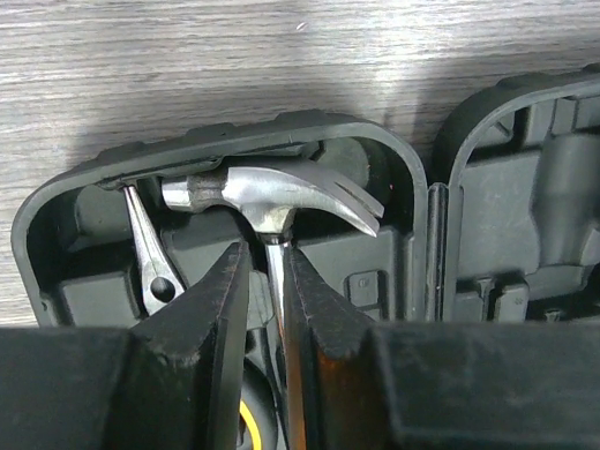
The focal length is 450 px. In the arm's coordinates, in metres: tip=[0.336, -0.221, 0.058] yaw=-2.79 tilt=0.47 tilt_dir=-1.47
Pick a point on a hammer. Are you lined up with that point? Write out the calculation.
Hammer: at (270, 195)
Going straight down, the gripper lands at: (257, 239)
Offset right in the image ≈ 0.005 m
Offset up in the image ≈ 0.019 m
Image right, in the arm's axes = (cos(yaw), sin(yaw)) = (cos(-2.79), sin(-2.79)) = (-0.939, -0.344)
Image up, in the arm's axes = (-sin(yaw), cos(yaw)) = (0.344, -0.939)
Move = offset right · image right + offset up · image up = 0.005 · (-0.939, -0.344) + 0.019 · (0.344, -0.939) = (0.002, -0.020) m
Target = tip + move = (0.336, -0.221) + (0.002, -0.020) = (0.338, -0.241) m
Distance to move = √(0.002² + (-0.020)²) = 0.02010 m
Lined up (within 0.02 m)? 0.02010 ≥ 0.02, so no
